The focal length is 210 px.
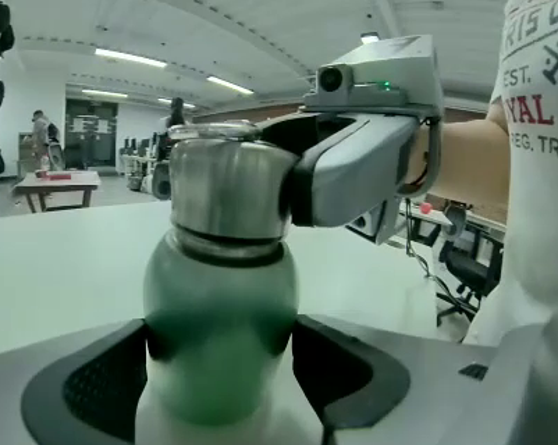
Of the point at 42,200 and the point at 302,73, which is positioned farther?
the point at 302,73

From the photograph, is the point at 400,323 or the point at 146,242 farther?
the point at 146,242

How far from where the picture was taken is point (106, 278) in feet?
0.571

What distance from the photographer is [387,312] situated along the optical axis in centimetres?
24.1

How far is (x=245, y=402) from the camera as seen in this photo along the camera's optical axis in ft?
0.327

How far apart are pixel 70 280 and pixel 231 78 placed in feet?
17.443

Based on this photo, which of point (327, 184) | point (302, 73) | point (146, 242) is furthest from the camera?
point (302, 73)

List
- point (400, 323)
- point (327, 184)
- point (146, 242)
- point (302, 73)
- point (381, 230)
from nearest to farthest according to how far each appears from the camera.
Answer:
point (327, 184) → point (381, 230) → point (400, 323) → point (146, 242) → point (302, 73)

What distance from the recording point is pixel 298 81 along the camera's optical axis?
13.741ft

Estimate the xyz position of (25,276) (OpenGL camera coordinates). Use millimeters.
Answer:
(-268, -65, -120)

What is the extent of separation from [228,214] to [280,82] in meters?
5.327

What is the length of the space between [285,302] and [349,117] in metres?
0.113

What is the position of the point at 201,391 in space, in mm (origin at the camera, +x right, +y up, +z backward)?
(-35, -89, -87)

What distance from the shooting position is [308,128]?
14.8 cm

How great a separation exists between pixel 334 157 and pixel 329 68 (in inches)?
4.41

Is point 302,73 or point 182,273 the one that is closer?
point 182,273

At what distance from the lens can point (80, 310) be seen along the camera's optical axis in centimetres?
12.3

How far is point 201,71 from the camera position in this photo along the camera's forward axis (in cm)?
373.8

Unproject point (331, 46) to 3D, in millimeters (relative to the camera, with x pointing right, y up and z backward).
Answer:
(978, 2671, -2763)

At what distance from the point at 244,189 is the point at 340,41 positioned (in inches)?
148.15

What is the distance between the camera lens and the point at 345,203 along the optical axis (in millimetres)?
72

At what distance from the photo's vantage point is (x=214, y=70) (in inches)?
146.43

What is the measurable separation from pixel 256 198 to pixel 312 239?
14.51 inches
